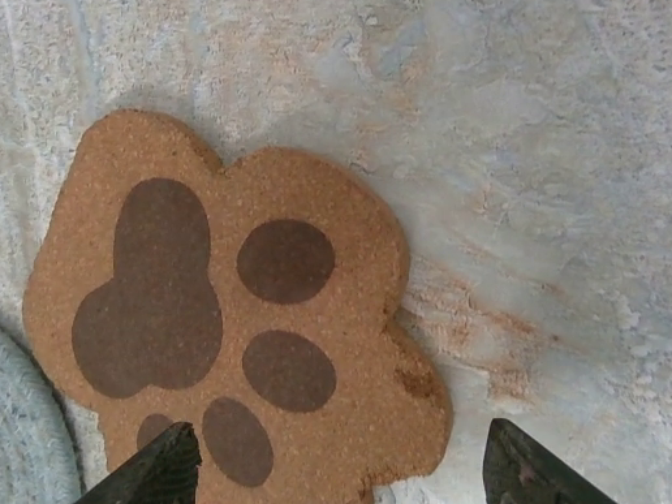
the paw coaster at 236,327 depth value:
5 in
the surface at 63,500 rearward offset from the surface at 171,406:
1 in
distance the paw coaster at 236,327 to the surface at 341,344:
1 in
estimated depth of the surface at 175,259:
5 in
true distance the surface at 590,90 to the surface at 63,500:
7 in
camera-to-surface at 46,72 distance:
6 in
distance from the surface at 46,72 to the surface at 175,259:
3 in
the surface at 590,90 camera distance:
4 in
